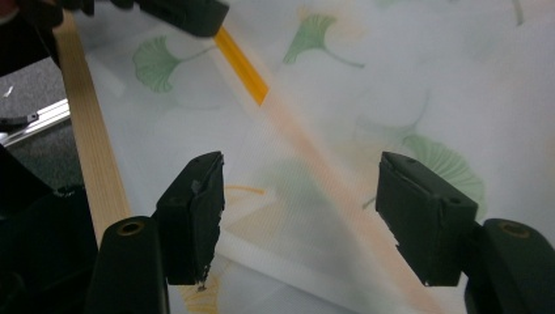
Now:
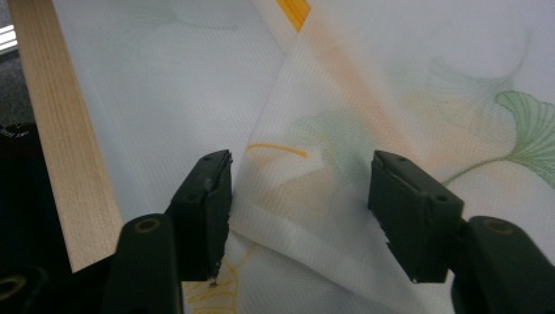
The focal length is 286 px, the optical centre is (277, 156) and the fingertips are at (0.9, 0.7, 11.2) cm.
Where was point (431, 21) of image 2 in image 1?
[355, 89]
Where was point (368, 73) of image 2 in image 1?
[310, 131]
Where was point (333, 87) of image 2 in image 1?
[284, 142]
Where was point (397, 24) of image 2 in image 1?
[331, 93]
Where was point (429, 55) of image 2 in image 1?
[355, 114]
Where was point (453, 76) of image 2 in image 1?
[372, 127]
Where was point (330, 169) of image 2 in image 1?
[281, 202]
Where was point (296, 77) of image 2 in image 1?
[259, 138]
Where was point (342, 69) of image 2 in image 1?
[291, 130]
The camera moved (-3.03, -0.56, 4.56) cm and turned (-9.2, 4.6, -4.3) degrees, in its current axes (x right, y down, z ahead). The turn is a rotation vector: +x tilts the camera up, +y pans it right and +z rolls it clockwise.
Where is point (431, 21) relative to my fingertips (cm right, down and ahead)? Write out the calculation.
Same point in image 1: (355, 89)
Lens distortion: small
With the camera's turn undone = (355, 89) rotated by (9.2, -4.6, 4.3) degrees = (341, 46)
Disparity in x = 341 − 431 = -90 px
Pixels from centre = 341 − 277 = 64 px
Depth = (focal length × move right − pixels from centre × move ahead) ÷ disparity = (286 × (-3.03) − 64 × 4.56) ÷ (-90) = (-866.58 − 291.84) ÷ (-90) = -1158.42 ÷ (-90) = 12.9 cm
Right of the camera = (x − centre x) × depth ÷ focal length = (431 − 277) × 12.9 ÷ 286 = 6.9 cm
Down from the camera = (y − centre y) × depth ÷ focal length = (21 − 156) × 12.9 ÷ 286 = -6.1 cm
From the fingertips = (right, down, depth) − fingertips = (6.9, -6.1, 12.9) − (0.9, 0.7, 11.2) = (6.0, -6.8, 1.7) cm
Is that point where the fingertips would close? no
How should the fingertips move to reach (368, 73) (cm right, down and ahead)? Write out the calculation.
Same point in image 1: (310, 131)
Lens distortion: small
With the camera's turn undone = (310, 131) rotated by (9.2, -4.6, 4.3) degrees = (291, 86)
Disparity in x = 291 − 368 = -77 px
Pixels from centre = 291 − 277 = 14 px
Depth = (focal length × move right − pixels from centre × move ahead) ÷ disparity = (286 × (-3.03) − 14 × 4.56) ÷ (-77) = (-866.58 − 63.84) ÷ (-77) = -930.42 ÷ (-77) = 12.1 cm
Right of the camera = (x − centre x) × depth ÷ focal length = (368 − 277) × 12.1 ÷ 286 = 3.8 cm
Down from the camera = (y − centre y) × depth ÷ focal length = (73 − 156) × 12.1 ÷ 286 = -3.5 cm
From the fingertips = (right, down, depth) − fingertips = (3.8, -3.5, 12.1) − (0.9, 0.7, 11.2) = (2.9, -4.2, 0.9) cm
Is that point where the fingertips would close? no
